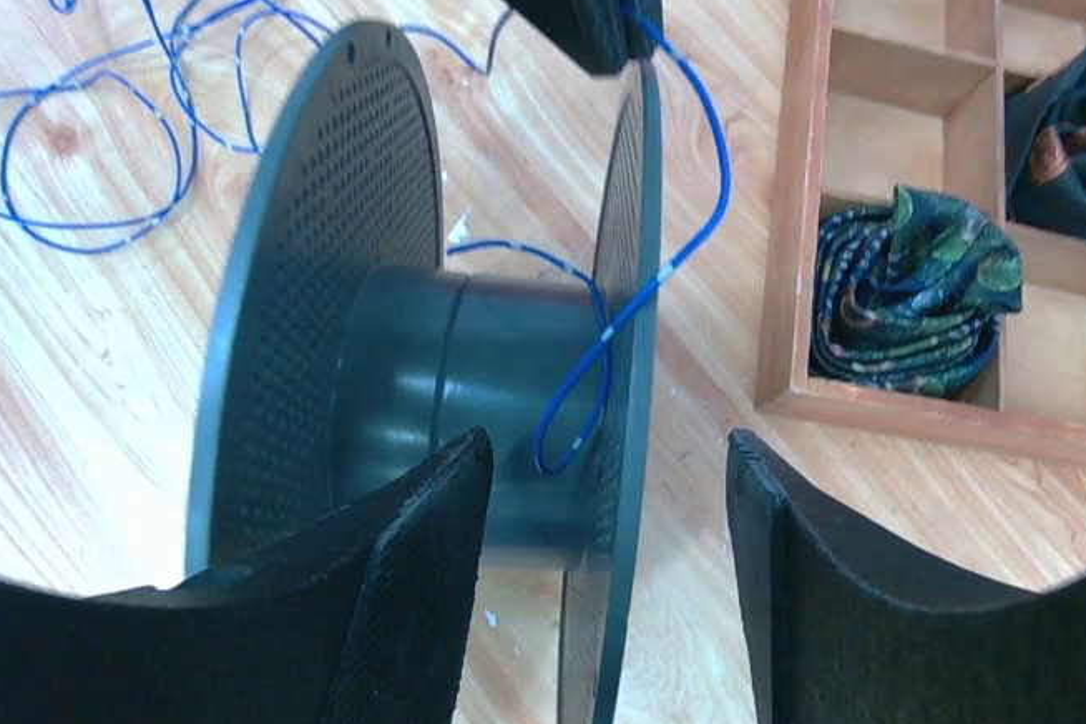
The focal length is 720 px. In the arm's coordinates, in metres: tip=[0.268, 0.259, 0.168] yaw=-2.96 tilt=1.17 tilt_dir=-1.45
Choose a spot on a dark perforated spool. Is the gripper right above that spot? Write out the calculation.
Dark perforated spool: at (379, 351)
Where the gripper would land: (610, 448)
Error right in the picture ≈ -0.052 m
Error up in the picture ≈ 0.025 m
Picture right, in the arm's axes = (cos(yaw), sin(yaw)) = (cos(-2.96), sin(-2.96)) = (-0.984, -0.181)
Picture up, in the arm's axes = (-sin(yaw), cos(yaw)) = (0.181, -0.984)
Move = error right * picture right + error up * picture up = -0.052 * (-0.984, -0.181) + 0.025 * (0.181, -0.984) = (0.056, -0.015) m
Target = tip + move = (0.268, 0.259) + (0.056, -0.015) = (0.324, 0.244) m
Length of the move = sqrt(0.056^2 + (-0.015)^2) = 0.058 m
Lined up (within 0.02 m)? 0.058 >= 0.02, so no
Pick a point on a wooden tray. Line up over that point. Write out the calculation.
Wooden tray: at (1025, 14)
Where the gripper would land: (610, 448)
Error right in the picture ≈ 0.248 m
Error up in the picture ≈ 0.278 m
Picture right, in the arm's axes = (cos(yaw), sin(yaw)) = (cos(-2.96), sin(-2.96)) = (-0.984, -0.181)
Picture up, in the arm's axes = (-sin(yaw), cos(yaw)) = (0.181, -0.984)
Move = error right * picture right + error up * picture up = 0.248 * (-0.984, -0.181) + 0.278 * (0.181, -0.984) = (-0.194, -0.318) m
Target = tip + move = (0.268, 0.259) + (-0.194, -0.318) = (0.074, -0.059) m
Length of the move = sqrt((-0.194)^2 + (-0.318)^2) = 0.373 m
Lined up before moving (within 0.02 m)? 0.373 >= 0.02, so no
